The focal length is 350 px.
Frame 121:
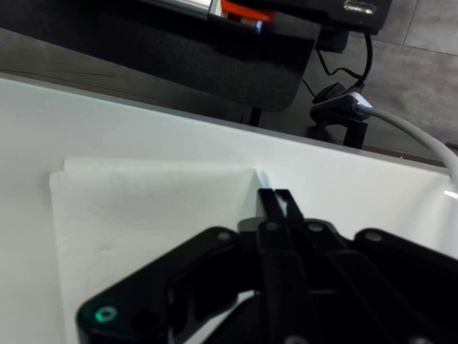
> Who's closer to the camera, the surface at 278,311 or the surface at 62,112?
The surface at 278,311
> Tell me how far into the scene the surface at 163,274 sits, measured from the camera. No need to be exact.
10 centimeters
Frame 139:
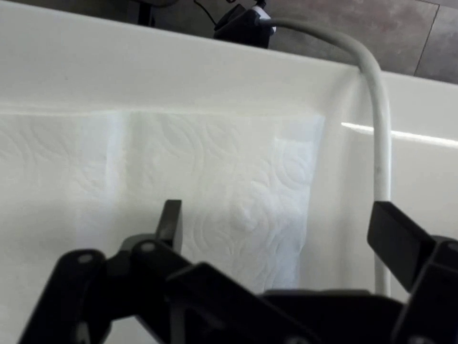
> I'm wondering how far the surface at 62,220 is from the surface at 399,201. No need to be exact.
24 centimeters
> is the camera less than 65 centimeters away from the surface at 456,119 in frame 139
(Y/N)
Y
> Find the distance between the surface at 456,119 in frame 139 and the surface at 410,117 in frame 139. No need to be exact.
4 centimeters
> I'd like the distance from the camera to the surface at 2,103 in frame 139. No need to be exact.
20 centimeters
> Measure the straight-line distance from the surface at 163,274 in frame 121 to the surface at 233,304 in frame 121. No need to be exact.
3 centimeters
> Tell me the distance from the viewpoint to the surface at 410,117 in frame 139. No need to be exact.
25 centimeters
